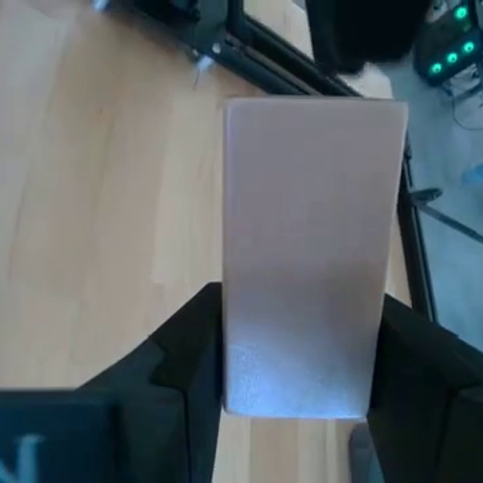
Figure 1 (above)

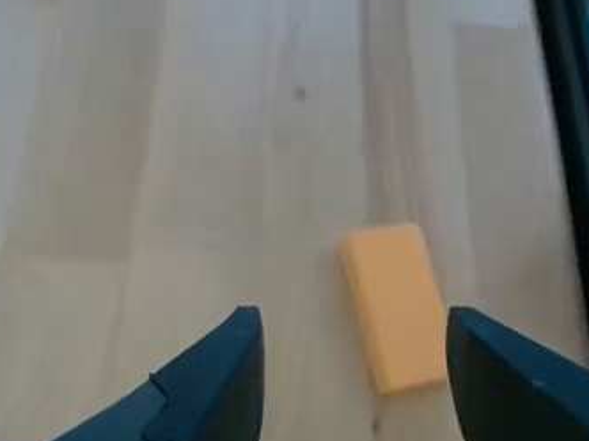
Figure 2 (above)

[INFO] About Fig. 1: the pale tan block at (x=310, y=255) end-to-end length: 5.9cm
